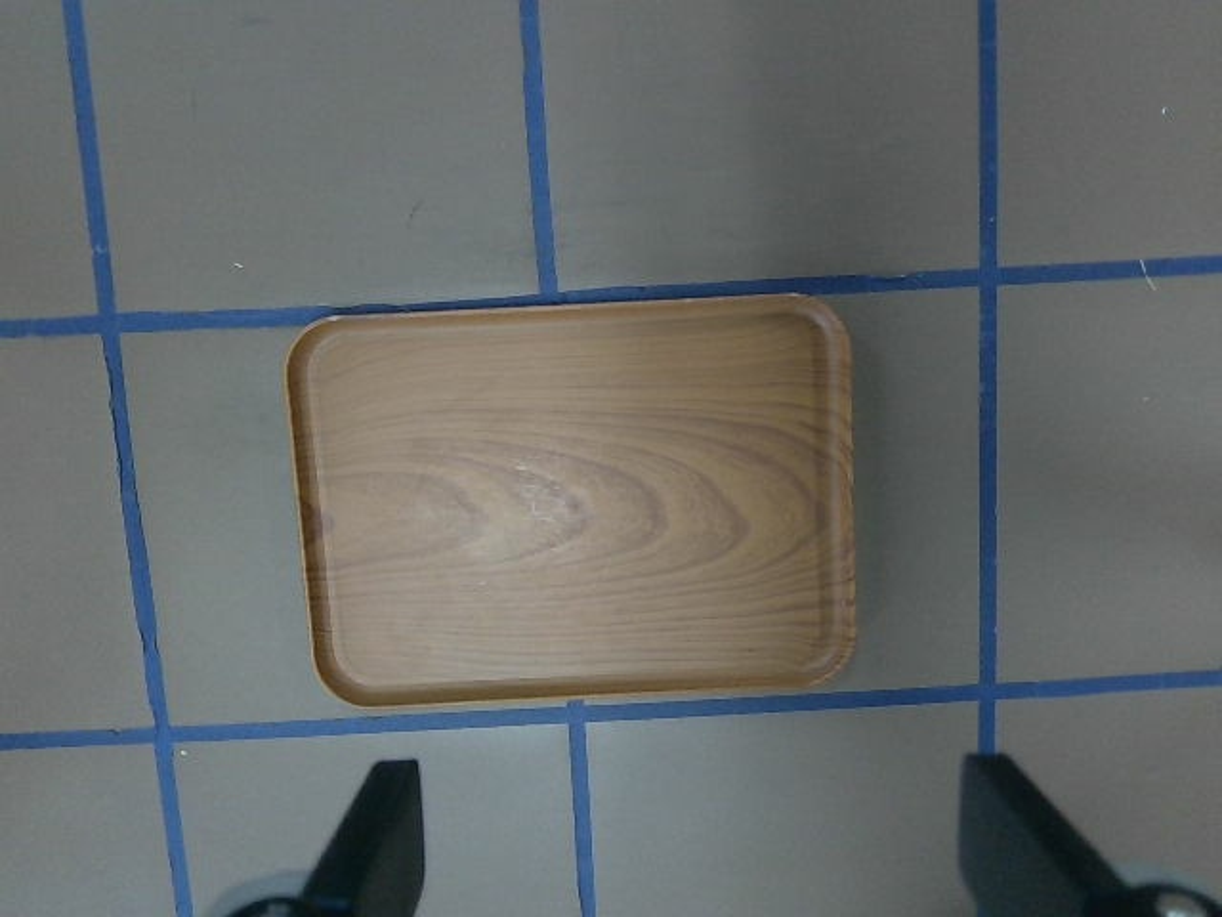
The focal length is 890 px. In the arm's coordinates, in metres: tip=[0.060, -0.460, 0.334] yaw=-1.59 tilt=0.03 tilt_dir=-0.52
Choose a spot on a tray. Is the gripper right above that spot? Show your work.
Tray: at (562, 501)
Going straight down, the gripper lands at: (635, 510)
Gap right in the image ~ -0.041 m
Gap up in the image ~ 0.006 m
Image right, in the arm's axes = (cos(yaw), sin(yaw)) = (cos(-1.59), sin(-1.59)) = (-0.019, -1.000)
Image up, in the arm's axes = (-sin(yaw), cos(yaw)) = (1.000, -0.019)
Move = gap right * image right + gap up * image up = -0.041 * (-0.019, -1.000) + 0.006 * (1.000, -0.019) = (0.007, 0.041) m
New position = tip + move = (0.060, -0.460) + (0.007, 0.041) = (0.067, -0.419) m
Length of the move = sqrt(0.007**2 + 0.041**2) = 0.042 m
Lined up (within 0.02 m)? 0.042 >= 0.02, so no
